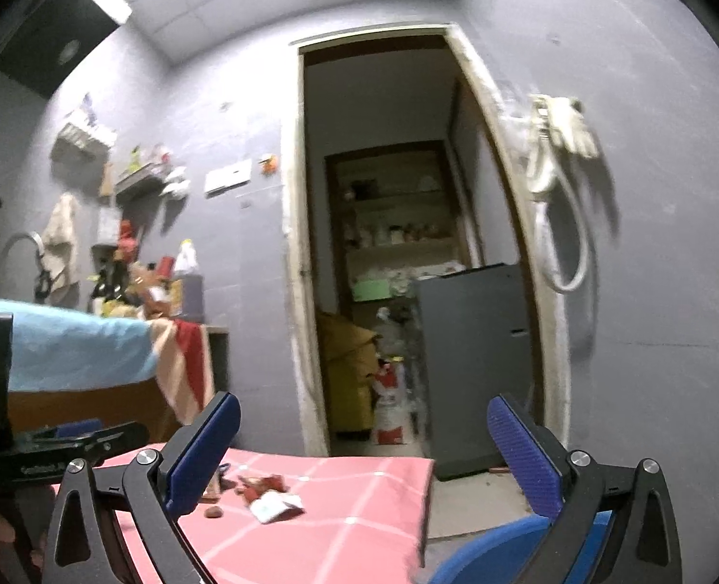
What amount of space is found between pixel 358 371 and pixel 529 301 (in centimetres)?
109.6

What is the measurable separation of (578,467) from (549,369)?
83.4 cm

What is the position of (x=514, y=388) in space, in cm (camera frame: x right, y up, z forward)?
(62.7, -38.1, 102.8)

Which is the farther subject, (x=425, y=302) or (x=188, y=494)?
(x=425, y=302)

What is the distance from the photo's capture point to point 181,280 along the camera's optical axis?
672 millimetres

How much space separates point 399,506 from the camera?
238 mm

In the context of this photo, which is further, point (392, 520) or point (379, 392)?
point (379, 392)

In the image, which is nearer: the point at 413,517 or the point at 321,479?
the point at 413,517

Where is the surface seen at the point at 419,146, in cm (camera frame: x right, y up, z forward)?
(47.0, 115.8, 212.1)

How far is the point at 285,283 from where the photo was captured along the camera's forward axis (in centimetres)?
81.6

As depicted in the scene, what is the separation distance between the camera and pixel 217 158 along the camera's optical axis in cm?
91.4

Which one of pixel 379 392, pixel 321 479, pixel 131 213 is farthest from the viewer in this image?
pixel 379 392

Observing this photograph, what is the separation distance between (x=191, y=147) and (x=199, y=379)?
2.973 ft

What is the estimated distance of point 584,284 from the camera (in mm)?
669

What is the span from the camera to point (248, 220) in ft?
2.812

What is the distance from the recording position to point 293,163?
34.27 inches

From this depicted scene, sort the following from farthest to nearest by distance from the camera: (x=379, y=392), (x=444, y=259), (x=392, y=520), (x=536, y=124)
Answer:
(x=444, y=259)
(x=379, y=392)
(x=536, y=124)
(x=392, y=520)

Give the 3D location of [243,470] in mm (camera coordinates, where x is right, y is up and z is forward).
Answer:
(-172, -260, 353)

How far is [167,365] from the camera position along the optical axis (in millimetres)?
530

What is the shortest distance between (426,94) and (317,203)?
44.85 inches

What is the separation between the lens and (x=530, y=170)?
63.3 centimetres

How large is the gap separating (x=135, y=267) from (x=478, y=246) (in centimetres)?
189.7

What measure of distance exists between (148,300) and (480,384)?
1181 mm
